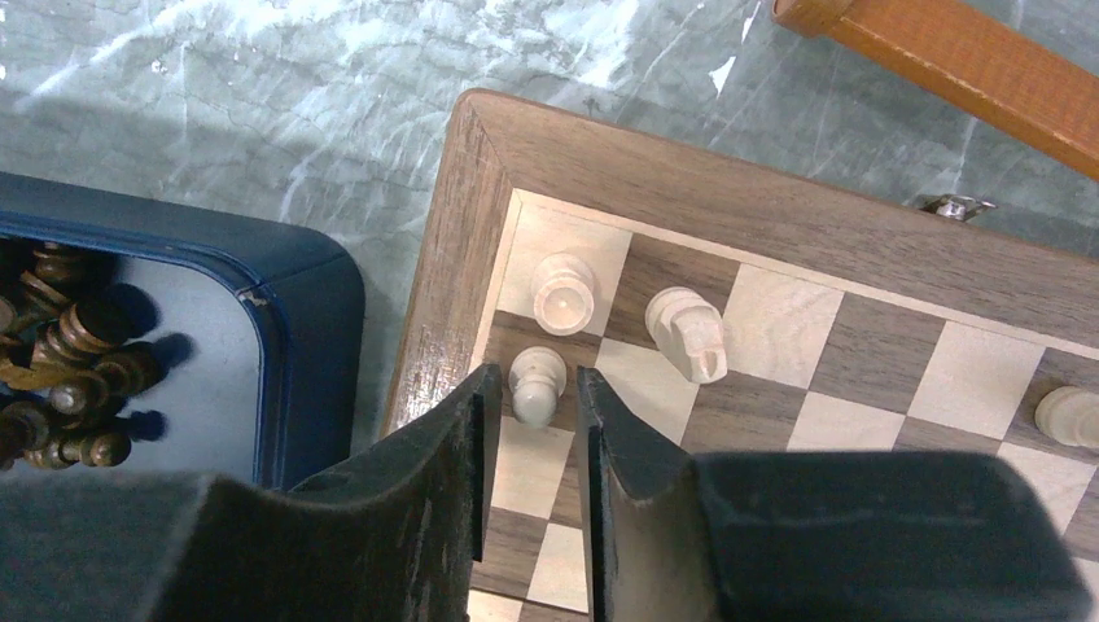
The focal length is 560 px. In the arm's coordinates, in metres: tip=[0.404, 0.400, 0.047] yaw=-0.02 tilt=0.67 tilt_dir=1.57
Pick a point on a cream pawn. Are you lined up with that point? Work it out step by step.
Cream pawn: pixel (537, 389)
Going straight down, the gripper lands at: (538, 378)
Offset right in the image: about 0.000 m
Offset up in the image: about -0.002 m
Image right, in the arm's axes = (cos(yaw), sin(yaw)) = (cos(-0.02), sin(-0.02)) = (1.000, -0.020)
Image up, in the arm's axes = (-sin(yaw), cos(yaw)) = (0.020, 1.000)
Move = offset right * image right + offset up * image up = 0.000 * (1.000, -0.020) + (-0.002) * (0.020, 1.000) = (0.000, -0.002) m
New position = tip + move = (0.404, 0.400) + (0.000, -0.002) = (0.404, 0.398) m
Distance to move = sqrt(0.000^2 + (-0.002)^2) = 0.002 m
Lined up (within 0.02 m)? 0.002 < 0.02, so yes
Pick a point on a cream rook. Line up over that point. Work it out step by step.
Cream rook: pixel (565, 292)
Going straight down, the gripper lands at: (538, 378)
Offset right in the image: about 0.008 m
Offset up in the image: about 0.024 m
Image right, in the arm's axes = (cos(yaw), sin(yaw)) = (cos(-0.02), sin(-0.02)) = (1.000, -0.020)
Image up, in the arm's axes = (-sin(yaw), cos(yaw)) = (0.020, 1.000)
Move = offset right * image right + offset up * image up = 0.008 * (1.000, -0.020) + 0.024 * (0.020, 1.000) = (0.008, 0.024) m
New position = tip + move = (0.404, 0.400) + (0.008, 0.024) = (0.412, 0.424) m
Distance to move = sqrt(0.008^2 + 0.024^2) = 0.025 m
Lined up to begin with (within 0.02 m)? 0.025 >= 0.02, so no
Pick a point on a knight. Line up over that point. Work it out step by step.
Knight: pixel (687, 334)
Going straight down, the gripper lands at: (538, 378)
Offset right in the image: about 0.035 m
Offset up in the image: about 0.018 m
Image right, in the arm's axes = (cos(yaw), sin(yaw)) = (cos(-0.02), sin(-0.02)) = (1.000, -0.020)
Image up, in the arm's axes = (-sin(yaw), cos(yaw)) = (0.020, 1.000)
Move = offset right * image right + offset up * image up = 0.035 * (1.000, -0.020) + 0.018 * (0.020, 1.000) = (0.035, 0.017) m
New position = tip + move = (0.404, 0.400) + (0.035, 0.017) = (0.439, 0.417) m
Distance to move = sqrt(0.035^2 + 0.017^2) = 0.039 m
Lined up to begin with (within 0.02 m)? 0.039 >= 0.02, so no
